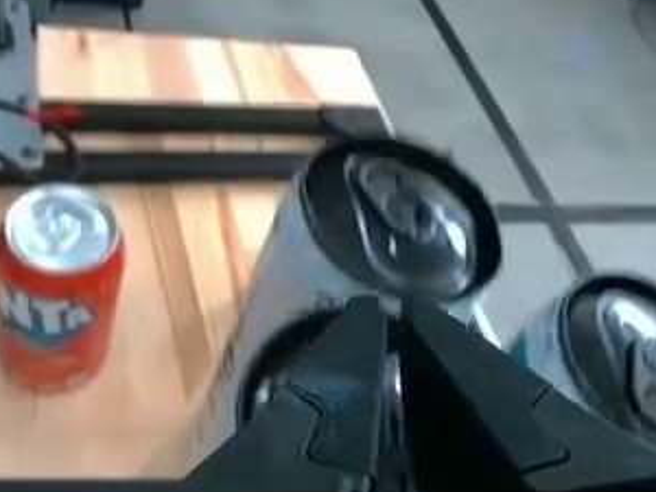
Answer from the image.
the surface at 569,14 depth (from camera): 2.78 m
the surface at 560,160 depth from viewpoint: 2.14 m
depth to the surface at 536,130: 2.21 m
camera-to-surface at 197,385 distance: 0.46 m
